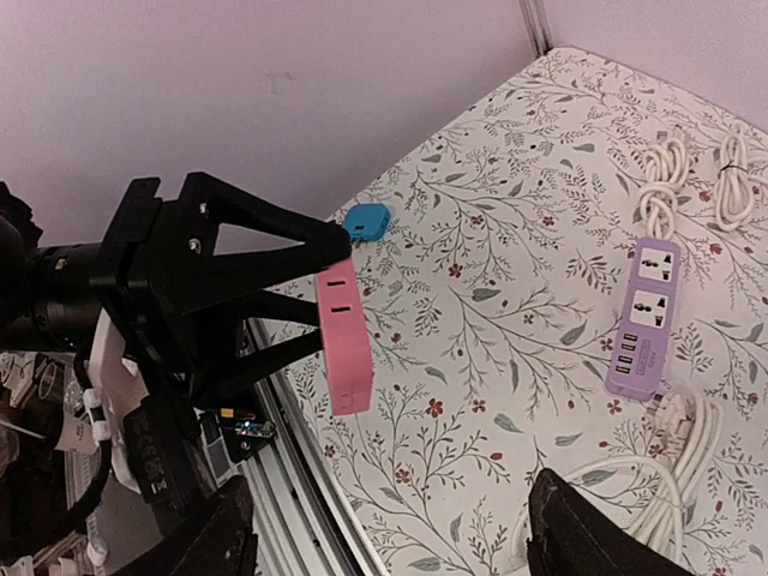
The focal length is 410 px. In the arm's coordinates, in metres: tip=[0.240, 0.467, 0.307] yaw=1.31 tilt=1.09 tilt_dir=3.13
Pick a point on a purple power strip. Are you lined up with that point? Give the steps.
Purple power strip: at (641, 345)
Spot straight below the gripper: (529, 512)
Gap right in the image ≈ 0.126 m
Gap up in the image ≈ 0.122 m
Image right, in the arm's axes = (cos(yaw), sin(yaw)) = (cos(1.31), sin(1.31)) = (0.258, 0.966)
Image up, in the arm's axes = (-sin(yaw), cos(yaw)) = (-0.966, 0.258)
Move = gap right * image right + gap up * image up = 0.126 * (0.258, 0.966) + 0.122 * (-0.966, 0.258) = (-0.085, 0.153) m
Goal = tip + move = (0.240, 0.467) + (-0.085, 0.153) = (0.155, 0.620) m
Distance to move = sqrt((-0.085)^2 + 0.153^2) = 0.175 m
Lined up (within 0.02 m)? 0.175 >= 0.02, so no
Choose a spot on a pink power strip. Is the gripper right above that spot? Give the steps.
Pink power strip: at (342, 318)
Spot straight below the gripper: (529, 512)
Gap right in the image ≈ -0.029 m
Gap up in the image ≈ 0.070 m
Image right, in the arm's axes = (cos(yaw), sin(yaw)) = (cos(1.31), sin(1.31)) = (0.258, 0.966)
Image up, in the arm's axes = (-sin(yaw), cos(yaw)) = (-0.966, 0.258)
Move = gap right * image right + gap up * image up = -0.029 * (0.258, 0.966) + 0.070 * (-0.966, 0.258) = (-0.075, -0.010) m
Goal = tip + move = (0.240, 0.467) + (-0.075, -0.010) = (0.165, 0.457) m
Distance to move = sqrt((-0.075)^2 + (-0.010)^2) = 0.076 m
Lined up (within 0.02 m)? 0.076 >= 0.02, so no
